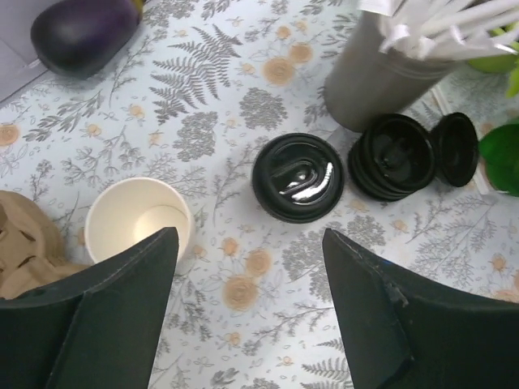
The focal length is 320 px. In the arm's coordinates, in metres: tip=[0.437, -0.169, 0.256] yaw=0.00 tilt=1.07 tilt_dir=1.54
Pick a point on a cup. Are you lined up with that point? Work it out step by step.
Cup: at (139, 206)
Going straight down, the gripper lands at: (240, 250)
Error right in the picture ≈ -0.108 m
Error up in the picture ≈ 0.044 m
Picture right, in the arm's axes = (cos(yaw), sin(yaw)) = (cos(0.00), sin(0.00)) = (1.000, 0.000)
Picture up, in the arm's axes = (-sin(yaw), cos(yaw)) = (0.000, 1.000)
Move = error right × picture right + error up × picture up = -0.108 × (1.000, 0.000) + 0.044 × (0.000, 1.000) = (-0.108, 0.044) m
Goal = tip + move = (0.437, -0.169) + (-0.108, 0.044) = (0.329, -0.125) m
Length of the move = √((-0.108)² + 0.044²) = 0.117 m
Lined up (within 0.02 m)? 0.117 ≥ 0.02, so no
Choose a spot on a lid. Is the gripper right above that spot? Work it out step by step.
Lid: at (298, 172)
Going straight down, the gripper lands at: (240, 250)
Error right in the picture ≈ 0.049 m
Error up in the picture ≈ 0.069 m
Picture right, in the arm's axes = (cos(yaw), sin(yaw)) = (cos(0.00), sin(0.00)) = (1.000, 0.000)
Picture up, in the arm's axes = (-sin(yaw), cos(yaw)) = (0.000, 1.000)
Move = error right × picture right + error up × picture up = 0.049 × (1.000, 0.000) + 0.069 × (0.000, 1.000) = (0.049, 0.069) m
Goal = tip + move = (0.437, -0.169) + (0.049, 0.069) = (0.486, -0.100) m
Length of the move = √(0.049² + 0.069²) = 0.085 m
Lined up (within 0.02 m)? 0.085 ≥ 0.02, so no
